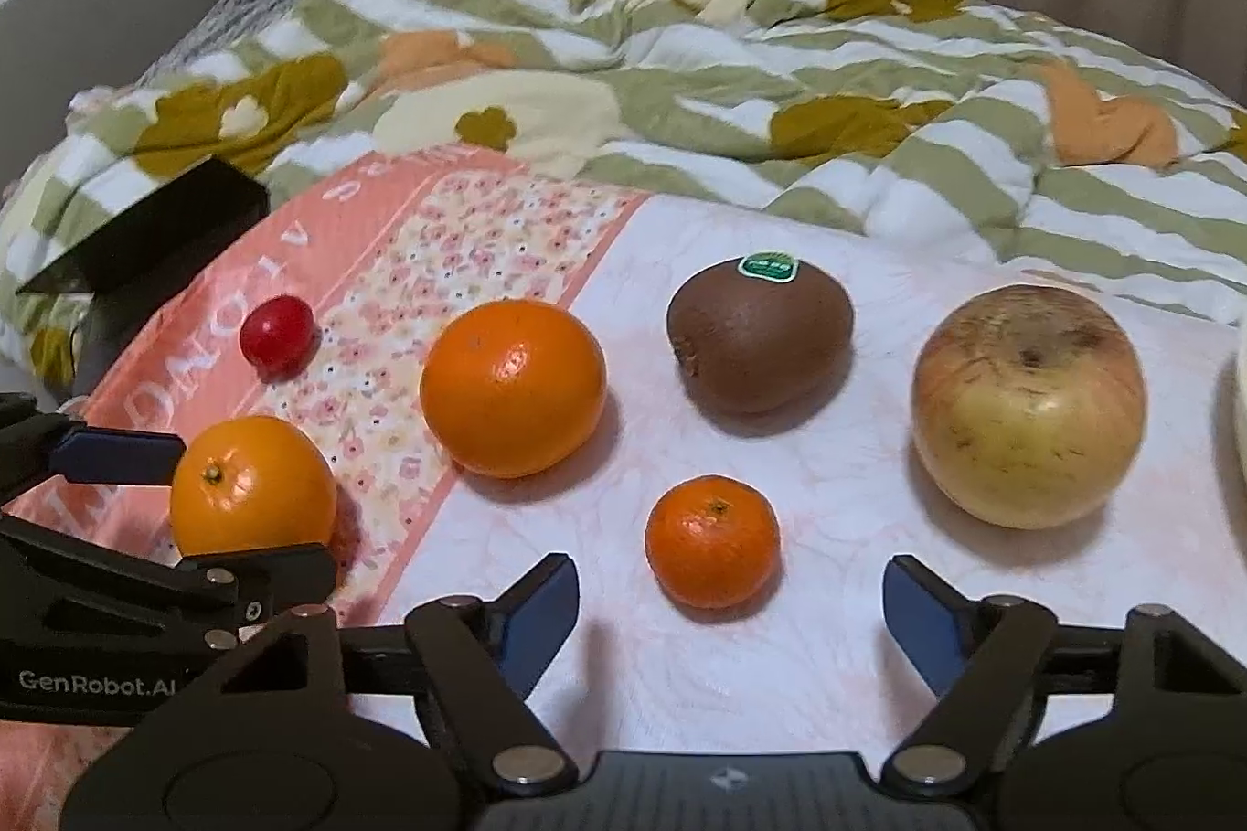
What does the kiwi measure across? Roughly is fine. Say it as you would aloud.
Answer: Six centimetres
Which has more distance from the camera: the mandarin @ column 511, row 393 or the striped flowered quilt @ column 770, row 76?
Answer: The striped flowered quilt
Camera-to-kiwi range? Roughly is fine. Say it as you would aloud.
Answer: Twenty-one centimetres
